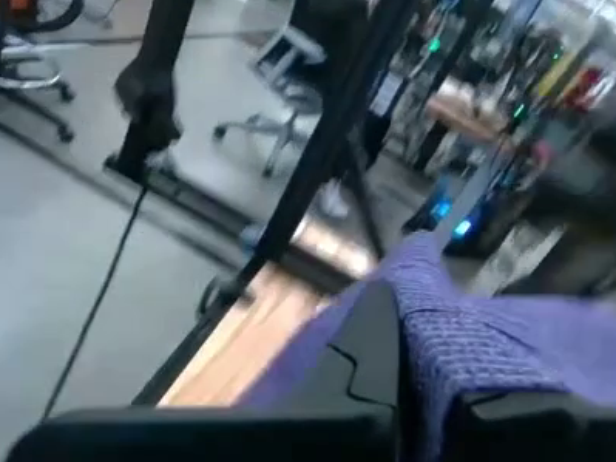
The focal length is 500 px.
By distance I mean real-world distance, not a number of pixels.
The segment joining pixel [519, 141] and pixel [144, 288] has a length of 1625 millimeters.
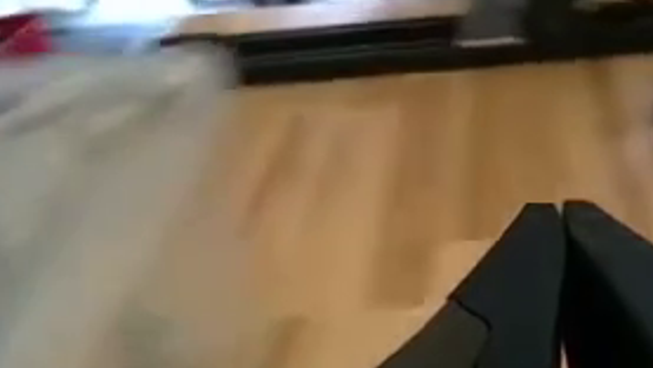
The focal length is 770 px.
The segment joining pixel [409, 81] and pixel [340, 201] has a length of 160 millimeters.
